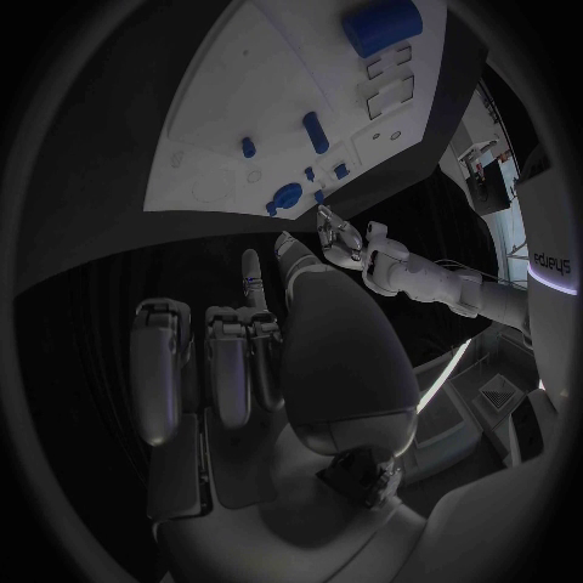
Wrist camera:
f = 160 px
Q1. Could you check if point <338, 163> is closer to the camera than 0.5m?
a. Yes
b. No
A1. a

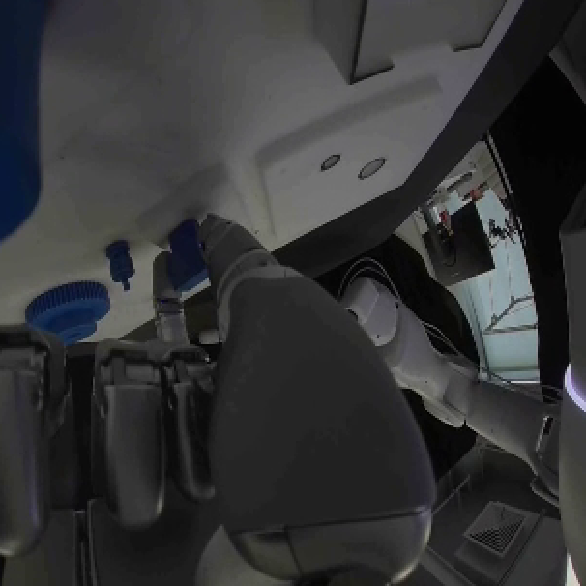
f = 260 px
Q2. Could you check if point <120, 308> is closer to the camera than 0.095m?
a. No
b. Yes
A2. a

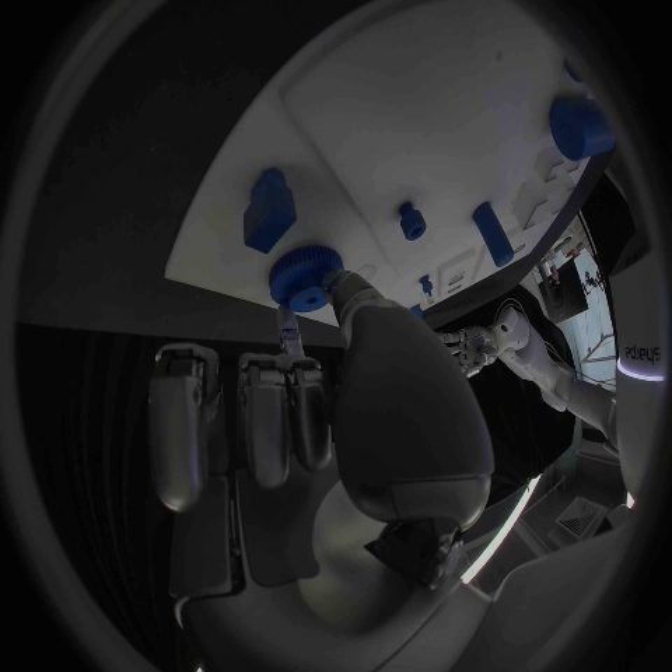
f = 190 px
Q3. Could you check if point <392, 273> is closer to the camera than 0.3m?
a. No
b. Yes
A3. b

